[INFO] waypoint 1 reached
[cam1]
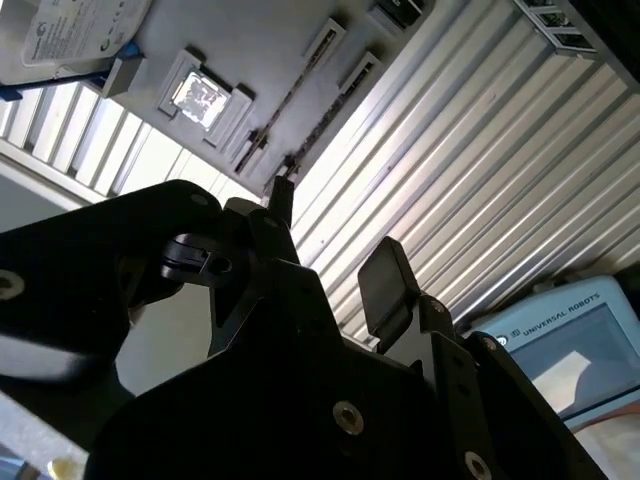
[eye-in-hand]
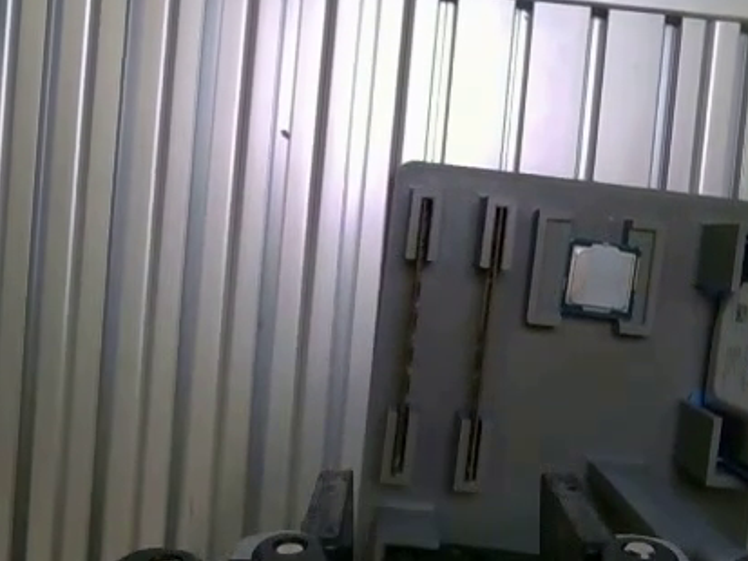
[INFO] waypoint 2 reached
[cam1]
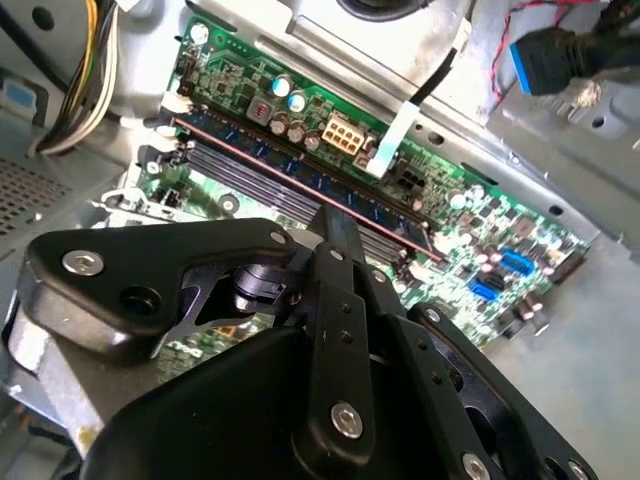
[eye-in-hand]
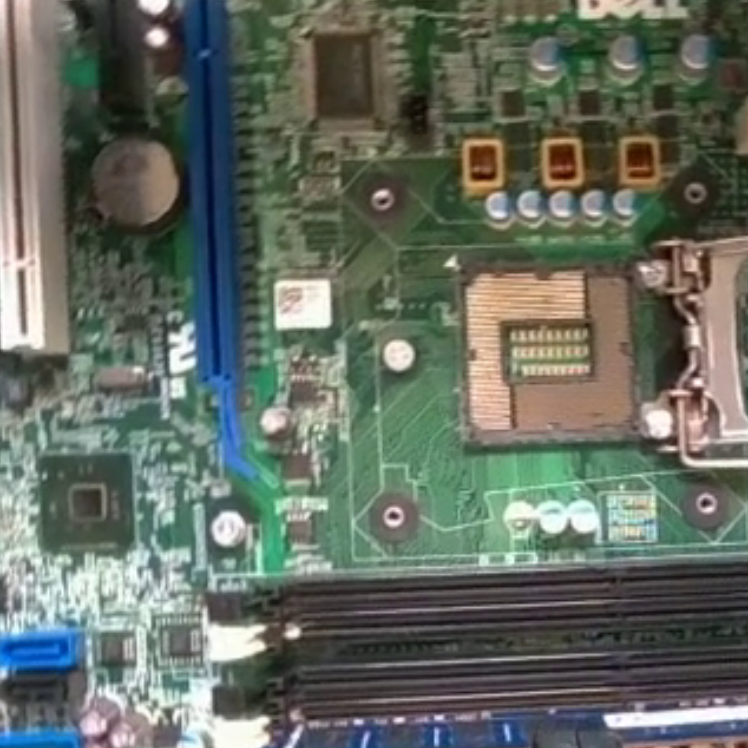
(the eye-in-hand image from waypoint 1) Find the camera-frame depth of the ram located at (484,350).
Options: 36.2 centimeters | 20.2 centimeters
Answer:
36.2 centimeters
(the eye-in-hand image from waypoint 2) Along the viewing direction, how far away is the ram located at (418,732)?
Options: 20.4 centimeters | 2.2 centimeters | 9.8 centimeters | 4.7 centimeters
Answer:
20.4 centimeters
